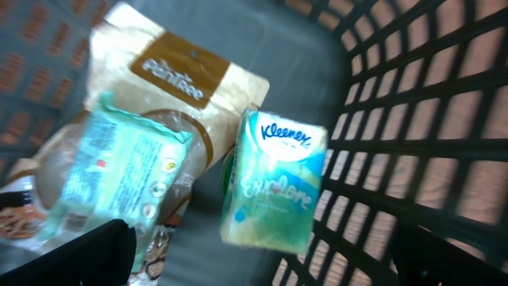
- tool tip to the pale green packet at <131, 153>, distance please
Use a full sentence.
- From the fingertips, the distance to the pale green packet at <131, 153> comes to 12.6 centimeters.
- Is the barcode at <75, 223> at a distance of less than 20 centimeters from the tips of the gripper fingers? Return a boolean.
- true
- gripper has to go left to reach the blue-green tissue pack at <272, 195>? Return a boolean.
- false
- Project the fingertip-to-blue-green tissue pack at <272, 195> vector onto the approach axis: how long is it? Use a full sentence.
- The axial distance from the jaws to the blue-green tissue pack at <272, 195> is 4.8 centimeters.
